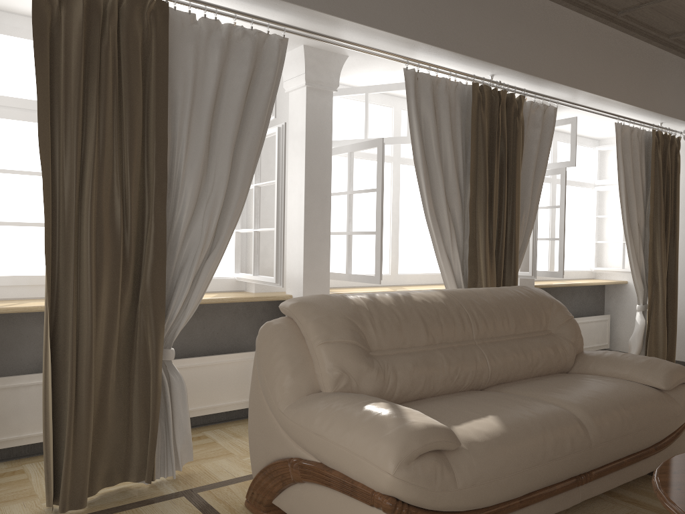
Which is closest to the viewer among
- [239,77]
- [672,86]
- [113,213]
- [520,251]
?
[113,213]

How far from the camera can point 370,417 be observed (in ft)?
6.48

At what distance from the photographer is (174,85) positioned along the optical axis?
276cm

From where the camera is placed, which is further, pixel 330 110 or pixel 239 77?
pixel 330 110

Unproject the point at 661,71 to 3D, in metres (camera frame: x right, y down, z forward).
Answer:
(2.76, -1.60, 5.12)

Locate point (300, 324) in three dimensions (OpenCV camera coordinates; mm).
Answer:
(-174, 280, 2474)

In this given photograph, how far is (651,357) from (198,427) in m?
2.57

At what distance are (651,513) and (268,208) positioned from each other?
2662 mm

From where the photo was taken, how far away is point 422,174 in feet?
12.1

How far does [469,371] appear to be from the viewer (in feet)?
8.93

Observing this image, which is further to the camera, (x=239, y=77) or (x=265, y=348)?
(x=239, y=77)

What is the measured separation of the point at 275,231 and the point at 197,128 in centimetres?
74

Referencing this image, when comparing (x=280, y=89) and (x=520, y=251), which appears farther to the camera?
(x=520, y=251)

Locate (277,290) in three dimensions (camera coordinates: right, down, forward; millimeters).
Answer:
(-434, 220, 3943)

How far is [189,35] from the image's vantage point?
2.79 metres

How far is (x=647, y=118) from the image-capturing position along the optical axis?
5.32 metres

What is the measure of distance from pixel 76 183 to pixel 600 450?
240 centimetres

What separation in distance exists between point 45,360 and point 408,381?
4.93ft

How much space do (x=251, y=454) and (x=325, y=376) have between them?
526 mm

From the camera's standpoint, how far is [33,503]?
99.2 inches

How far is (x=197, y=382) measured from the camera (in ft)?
11.5

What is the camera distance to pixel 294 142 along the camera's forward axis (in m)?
3.72

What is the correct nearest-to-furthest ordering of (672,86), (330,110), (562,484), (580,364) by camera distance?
(562,484)
(580,364)
(330,110)
(672,86)
